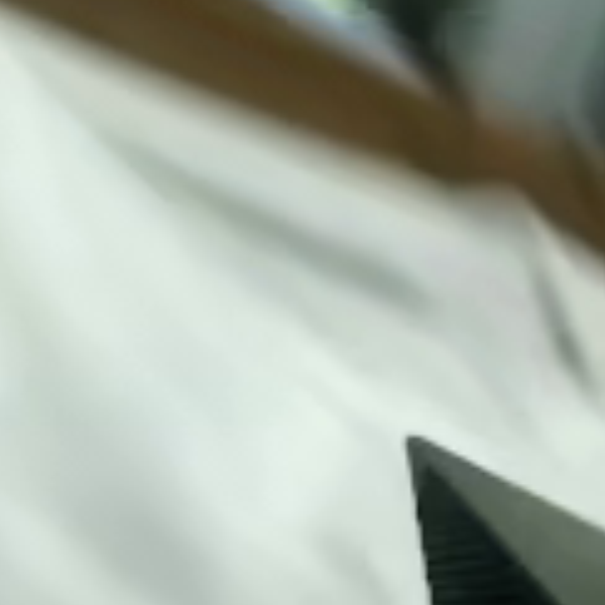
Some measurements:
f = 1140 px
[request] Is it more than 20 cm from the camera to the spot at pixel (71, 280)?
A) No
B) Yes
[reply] B
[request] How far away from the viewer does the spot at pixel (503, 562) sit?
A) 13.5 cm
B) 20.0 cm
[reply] A
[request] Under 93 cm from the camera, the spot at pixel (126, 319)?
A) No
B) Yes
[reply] B
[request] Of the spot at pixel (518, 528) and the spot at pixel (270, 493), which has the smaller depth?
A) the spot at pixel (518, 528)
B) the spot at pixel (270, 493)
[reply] A
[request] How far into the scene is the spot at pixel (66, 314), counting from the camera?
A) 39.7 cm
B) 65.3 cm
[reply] A
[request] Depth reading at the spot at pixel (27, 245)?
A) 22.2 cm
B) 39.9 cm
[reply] B
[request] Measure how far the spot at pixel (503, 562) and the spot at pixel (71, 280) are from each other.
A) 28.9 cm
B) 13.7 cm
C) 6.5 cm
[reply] A
